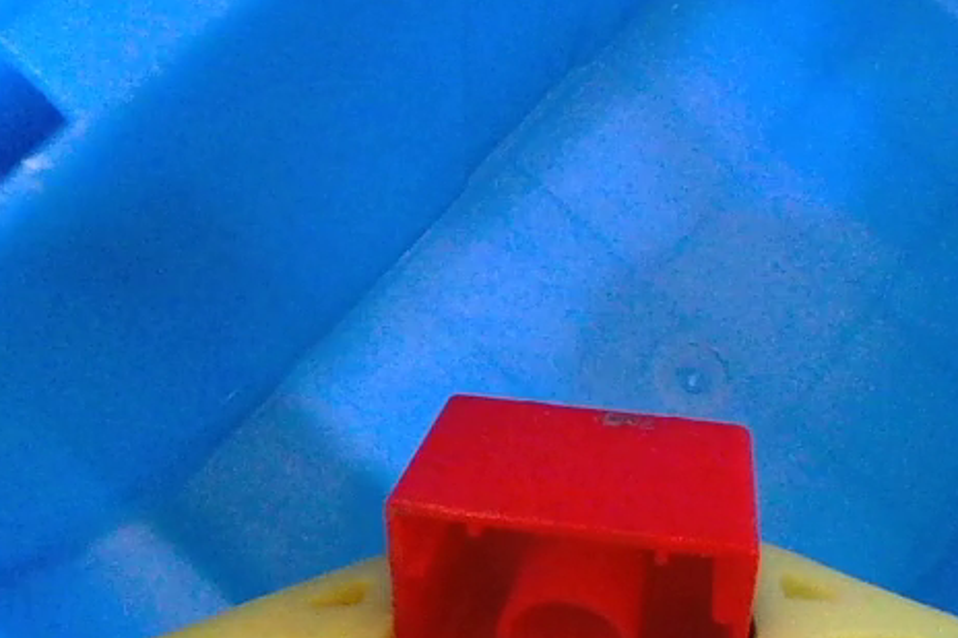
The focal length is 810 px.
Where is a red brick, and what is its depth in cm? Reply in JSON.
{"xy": [575, 554], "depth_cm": 7.2}
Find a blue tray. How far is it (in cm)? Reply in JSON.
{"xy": [874, 162], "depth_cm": 18.3}
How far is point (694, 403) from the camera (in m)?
0.170
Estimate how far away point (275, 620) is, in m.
0.073
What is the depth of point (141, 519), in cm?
14.2
